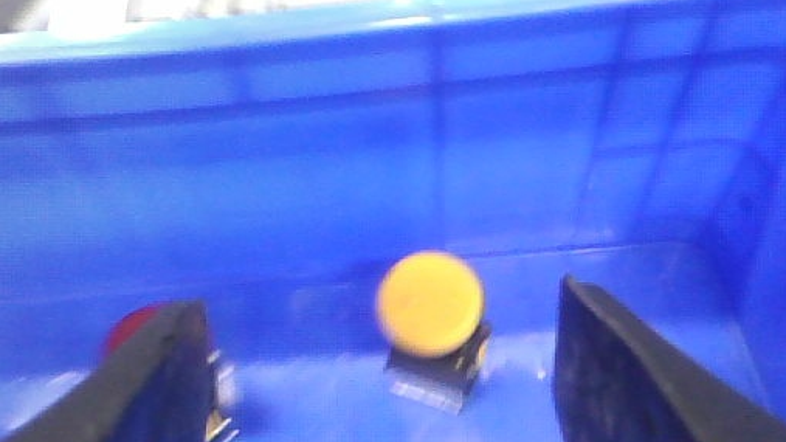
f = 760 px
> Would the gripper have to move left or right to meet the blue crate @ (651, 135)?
Right.
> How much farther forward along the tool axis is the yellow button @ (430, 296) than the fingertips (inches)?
~5.6 in.
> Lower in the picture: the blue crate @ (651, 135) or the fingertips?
The fingertips.
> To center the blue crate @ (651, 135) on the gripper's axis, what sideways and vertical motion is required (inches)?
4.4 in right, then 1.3 in down.
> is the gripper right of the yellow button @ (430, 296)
No.
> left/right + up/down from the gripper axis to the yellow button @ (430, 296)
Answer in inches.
0.8 in right, then 3.2 in down.
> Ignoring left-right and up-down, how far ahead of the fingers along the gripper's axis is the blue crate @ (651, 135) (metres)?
~0.186 m.
